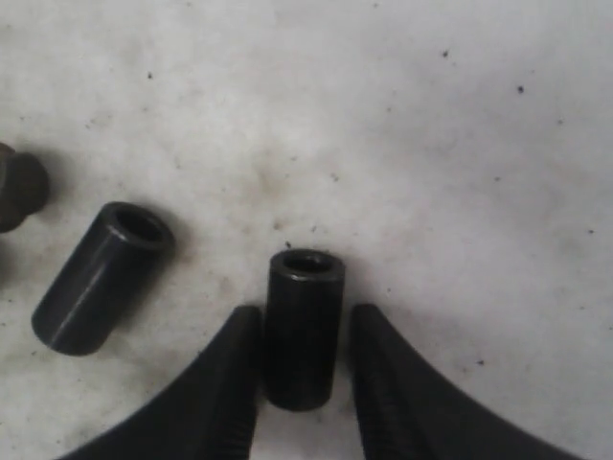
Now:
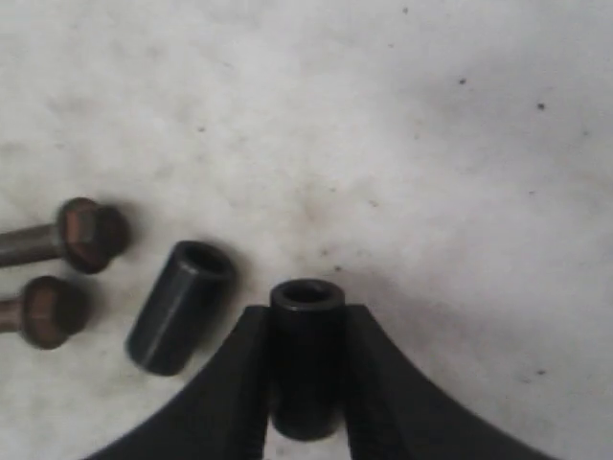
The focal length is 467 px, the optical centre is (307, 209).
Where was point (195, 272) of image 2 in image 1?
[126, 239]
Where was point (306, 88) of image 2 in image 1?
[273, 41]
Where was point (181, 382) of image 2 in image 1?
[97, 365]
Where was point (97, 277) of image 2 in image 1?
[5, 237]
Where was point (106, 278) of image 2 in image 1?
[17, 239]
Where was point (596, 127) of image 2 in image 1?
[568, 119]
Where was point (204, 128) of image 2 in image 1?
[154, 75]
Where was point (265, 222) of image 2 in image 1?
[214, 189]
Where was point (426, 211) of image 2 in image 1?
[391, 191]
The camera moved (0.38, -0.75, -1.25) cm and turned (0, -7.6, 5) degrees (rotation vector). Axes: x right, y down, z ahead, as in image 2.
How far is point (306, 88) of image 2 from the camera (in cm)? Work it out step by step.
Match in image 1: (273, 41)
Lens distortion: small
Corrected for the turn = (273, 41) rotated by (0, 7.6, -5) degrees = (320, 42)
Disparity in y = 42 - 88 = -46 px
Pixels from centre = 42 - 209 = -167 px
Depth = (focal length * move down - pixels from centre * move ahead) / disparity = (467 * (-0.75) - (-167) * (-1.25)) / (-46) = (-350.25 - 208.75) / (-46) = -559 / (-46) = 12.2 cm
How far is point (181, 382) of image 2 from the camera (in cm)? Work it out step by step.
Match in image 1: (97, 365)
Lens distortion: small
Corrected for the turn = (97, 365) rotated by (0, 7.6, -5) degrees = (181, 372)
Disparity in y = 372 - 382 = -10 px
Pixels from centre = 372 - 209 = 163 px
Depth = (focal length * move down - pixels from centre * move ahead) / disparity = (467 * (-0.75) - 163 * (-1.25)) / (-10) = (-350.25 - (-203.75)) / (-10) = -146.5 / (-10) = 14.7 cm
